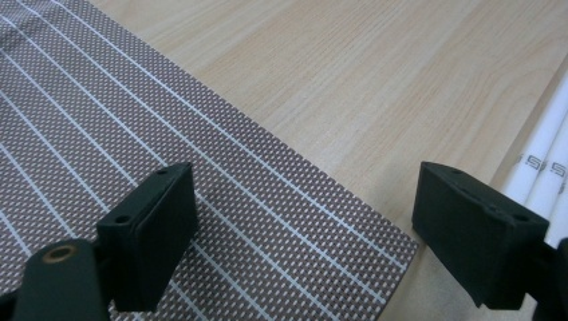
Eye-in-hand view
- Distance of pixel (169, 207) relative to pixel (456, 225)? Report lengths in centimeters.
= 7.2
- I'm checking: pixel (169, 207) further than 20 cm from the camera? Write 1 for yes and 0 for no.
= 0
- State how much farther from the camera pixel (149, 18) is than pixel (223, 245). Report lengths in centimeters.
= 6.2
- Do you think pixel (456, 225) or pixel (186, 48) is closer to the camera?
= pixel (456, 225)
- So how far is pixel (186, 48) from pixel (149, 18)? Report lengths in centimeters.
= 3.6
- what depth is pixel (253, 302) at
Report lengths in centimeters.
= 9.0
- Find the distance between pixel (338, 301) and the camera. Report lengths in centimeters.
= 9.1
